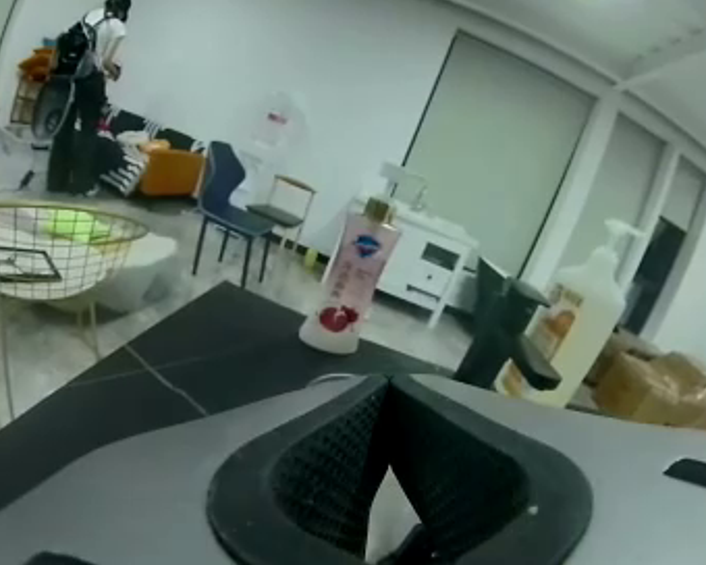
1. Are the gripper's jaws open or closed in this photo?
Closed, or very nearly so
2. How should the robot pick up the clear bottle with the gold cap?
Gently around its middle, keeping it upright
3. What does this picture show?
A tilted view over a gripper shows a bottle with a gold cap, a black faucet and a pump bottle by a dark countertop, with chairs, a white cabinet, cardboard boxes and a standing person in the room beyond.
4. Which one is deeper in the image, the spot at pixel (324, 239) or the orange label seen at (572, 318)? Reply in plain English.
Probably the spot at pixel (324, 239).
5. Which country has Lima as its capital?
Peru
